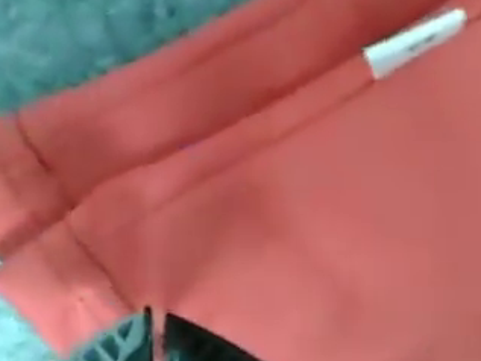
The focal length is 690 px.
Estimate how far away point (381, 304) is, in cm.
15.6
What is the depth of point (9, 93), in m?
0.142
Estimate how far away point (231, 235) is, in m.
0.152
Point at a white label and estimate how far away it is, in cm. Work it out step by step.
Position in the image: (416, 41)
Endpoints: (368, 65), (466, 17)
Apparent size = √((466 − 368)² + (65 − 17)²) = 109 px
Actual size ≈ 2.1 cm
Distance = focal length × actual size / apparent size = 690 × 2.1 / 109 = 13.3 cm
